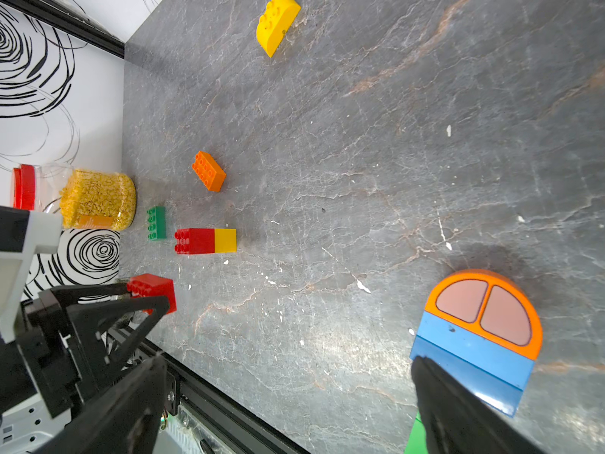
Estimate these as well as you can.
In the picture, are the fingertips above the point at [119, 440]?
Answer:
Yes.
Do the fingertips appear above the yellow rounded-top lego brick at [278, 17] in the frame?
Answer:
No.
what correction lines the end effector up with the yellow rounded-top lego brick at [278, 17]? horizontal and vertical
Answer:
Move 1.7 centimetres to the left and 16.3 centimetres up to align with the yellow rounded-top lego brick at [278, 17].
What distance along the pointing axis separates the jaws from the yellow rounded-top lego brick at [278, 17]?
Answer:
32.3 centimetres from the fingertips.
